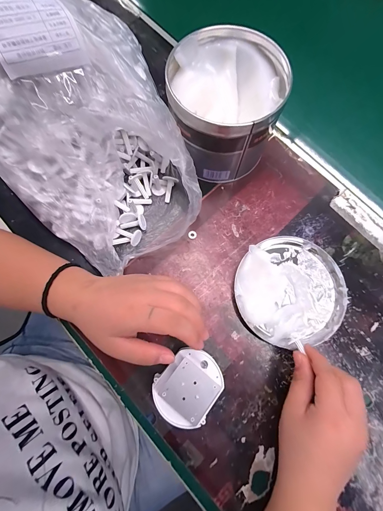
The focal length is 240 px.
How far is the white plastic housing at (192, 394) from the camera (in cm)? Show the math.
Endpoints: (188, 348), (188, 429)
Actual span ≈ 8.0 cm
Span in the image = 429 − 348 = 81 px
Depth = focal length × actual span ÷ span in the image = 240 × 8.0 ÷ 81 = 23.7 cm
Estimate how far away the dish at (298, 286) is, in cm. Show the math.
Endpoints: (233, 293), (347, 293)
Actual span ≈ 13.4 cm
Span in the image = 347 − 233 = 114 px
Depth = focal length × actual span ÷ span in the image = 240 × 13.4 ÷ 114 = 28.2 cm
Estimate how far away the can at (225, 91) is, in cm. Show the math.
Endpoints: (228, 24), (228, 182)
Actual span ≈ 19.2 cm
Span in the image = 182 − 24 = 158 px
Depth = focal length × actual span ÷ span in the image = 240 × 19.2 ÷ 158 = 29.2 cm
